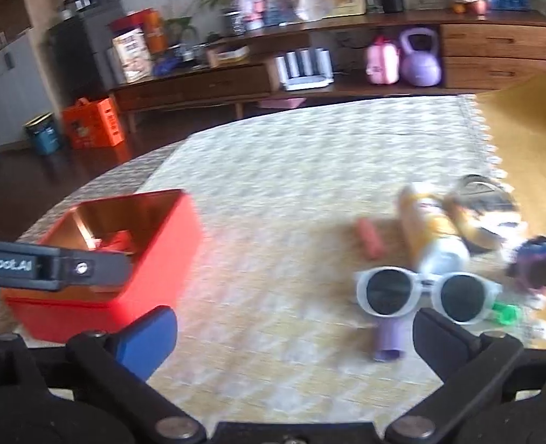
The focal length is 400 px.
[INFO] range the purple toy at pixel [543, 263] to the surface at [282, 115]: 569 mm
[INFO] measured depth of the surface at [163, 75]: 2181 mm
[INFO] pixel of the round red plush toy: round red plush toy not visible
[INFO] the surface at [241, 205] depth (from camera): 508 mm
